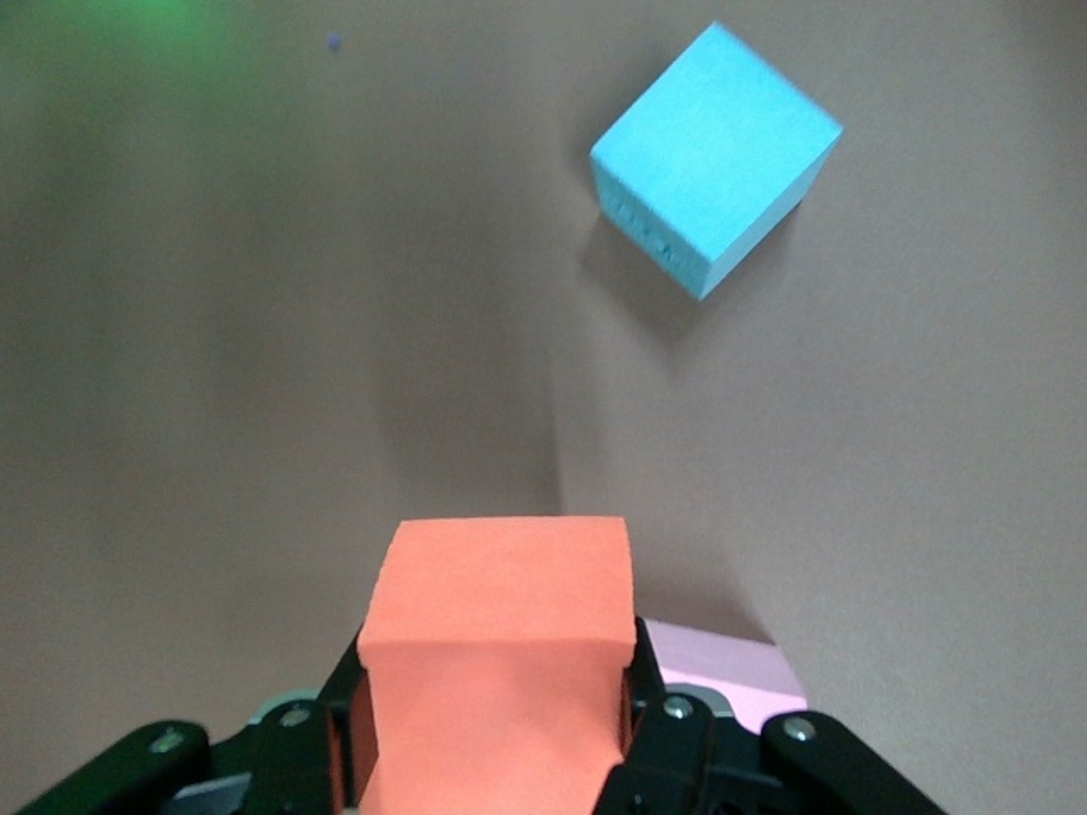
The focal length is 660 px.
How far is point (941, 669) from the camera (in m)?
0.251
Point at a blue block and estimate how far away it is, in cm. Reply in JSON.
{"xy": [722, 145], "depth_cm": 22.0}
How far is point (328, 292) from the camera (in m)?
0.303
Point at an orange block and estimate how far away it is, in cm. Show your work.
Location: (496, 637)
Edge pixels: (366, 665), (624, 665)
Span in the image = 624 - 366 = 258 px
Physical span ≈ 5.2 cm
Distance = focal length · physical span / span in the image = 660 · 5.2 / 258 = 13.3 cm
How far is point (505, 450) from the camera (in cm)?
28.4
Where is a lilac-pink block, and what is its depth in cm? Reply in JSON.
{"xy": [749, 671], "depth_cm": 22.2}
